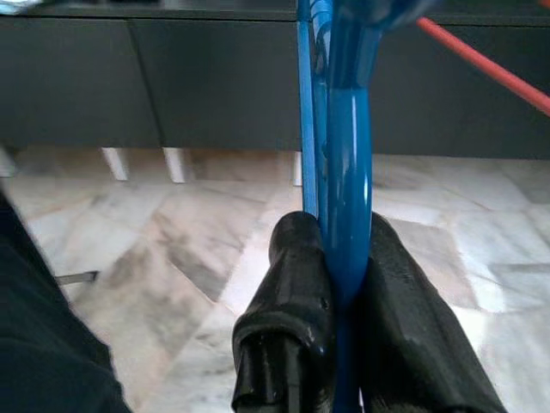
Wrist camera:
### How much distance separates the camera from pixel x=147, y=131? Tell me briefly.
From the viewpoint of this photo, pixel x=147, y=131 is 35.3 in away.

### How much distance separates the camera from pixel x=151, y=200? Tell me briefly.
From the viewpoint of this photo, pixel x=151, y=200 is 43.2 in away.

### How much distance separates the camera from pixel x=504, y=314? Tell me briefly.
From the viewpoint of this photo, pixel x=504, y=314 is 32.4 in away.

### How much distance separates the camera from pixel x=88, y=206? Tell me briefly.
From the viewpoint of this photo, pixel x=88, y=206 is 42.3 in away.

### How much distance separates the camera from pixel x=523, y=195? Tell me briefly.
From the viewpoint of this photo, pixel x=523, y=195 is 43.8 in away.

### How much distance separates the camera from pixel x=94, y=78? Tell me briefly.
From the viewpoint of this photo, pixel x=94, y=78 is 32.1 in away.

